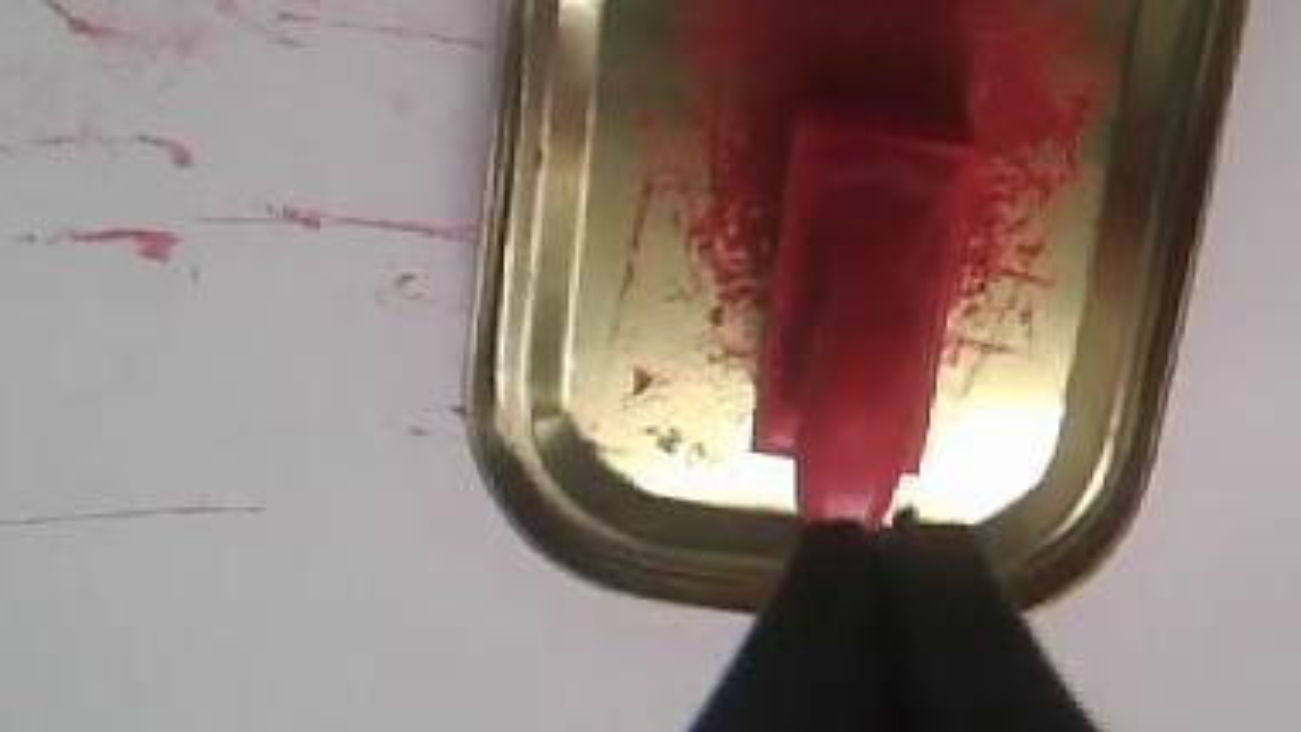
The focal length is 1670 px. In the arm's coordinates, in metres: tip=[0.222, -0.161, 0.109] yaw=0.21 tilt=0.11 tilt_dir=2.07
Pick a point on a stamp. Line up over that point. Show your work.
Stamp: pixel (866, 308)
Where the gripper would land: (894, 317)
Error right in the image ~ -0.004 m
Error up in the image ~ 0.000 m
Image right, in the arm's axes = (cos(yaw), sin(yaw)) = (cos(0.21), sin(0.21)) = (0.978, 0.208)
Image up, in the arm's axes = (-sin(yaw), cos(yaw)) = (-0.208, 0.978)
Move = error right * image right + error up * image up = -0.004 * (0.978, 0.208) + 0.000 * (-0.208, 0.978) = (-0.004, -0.001) m
Target = tip + move = (0.222, -0.161) + (-0.004, -0.001) = (0.218, -0.162) m
Length of the move = sqrt((-0.004)**2 + (-0.001)**2) = 0.004 m
Lined up before moving (within 0.02 m)? 0.004 < 0.02, so yes
